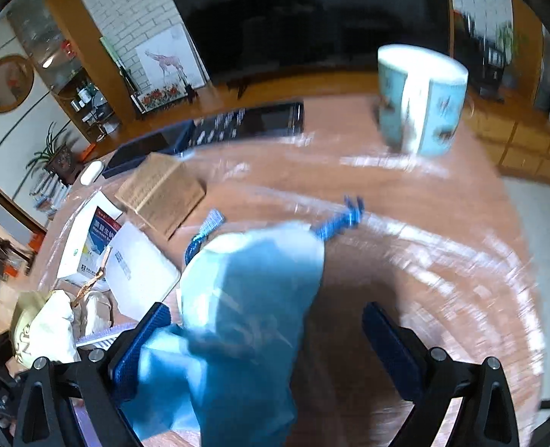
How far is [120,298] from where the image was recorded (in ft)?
0.475

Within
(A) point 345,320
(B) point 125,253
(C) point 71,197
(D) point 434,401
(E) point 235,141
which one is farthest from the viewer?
(C) point 71,197

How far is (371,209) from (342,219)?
0.024m

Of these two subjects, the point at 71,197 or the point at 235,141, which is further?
the point at 71,197

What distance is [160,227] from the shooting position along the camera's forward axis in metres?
0.181

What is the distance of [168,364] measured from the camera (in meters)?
0.070

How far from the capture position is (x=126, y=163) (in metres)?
0.278

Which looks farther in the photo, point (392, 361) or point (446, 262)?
point (446, 262)

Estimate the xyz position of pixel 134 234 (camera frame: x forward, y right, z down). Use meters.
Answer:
(0.175, -0.121, 0.008)

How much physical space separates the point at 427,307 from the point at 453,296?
0.070ft

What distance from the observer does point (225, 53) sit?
0.894 meters

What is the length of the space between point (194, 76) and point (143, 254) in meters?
1.569

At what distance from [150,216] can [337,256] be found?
14.5cm

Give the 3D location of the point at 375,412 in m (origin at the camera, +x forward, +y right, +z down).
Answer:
(0.088, 0.058, 0.103)

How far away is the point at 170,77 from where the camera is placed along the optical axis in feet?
3.580

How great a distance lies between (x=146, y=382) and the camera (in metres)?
0.062

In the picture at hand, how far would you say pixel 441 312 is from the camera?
0.109 m

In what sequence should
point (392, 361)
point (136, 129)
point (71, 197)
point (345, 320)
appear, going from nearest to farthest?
point (392, 361) → point (345, 320) → point (71, 197) → point (136, 129)

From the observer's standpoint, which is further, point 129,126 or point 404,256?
point 129,126

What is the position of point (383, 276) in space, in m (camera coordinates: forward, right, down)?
(0.133, 0.068, 0.032)

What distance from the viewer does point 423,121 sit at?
14.8 cm

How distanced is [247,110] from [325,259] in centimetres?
21.9

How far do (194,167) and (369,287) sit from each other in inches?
8.15
